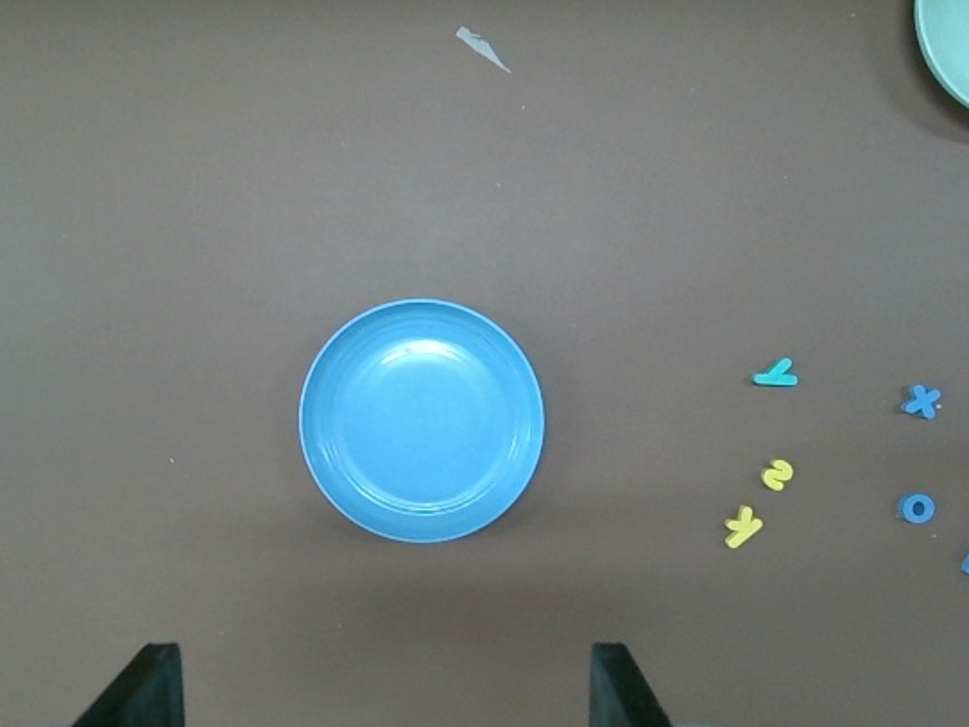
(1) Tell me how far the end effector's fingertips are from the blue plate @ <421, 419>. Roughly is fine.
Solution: 41 centimeters.
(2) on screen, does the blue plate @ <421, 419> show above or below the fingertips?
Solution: Above.
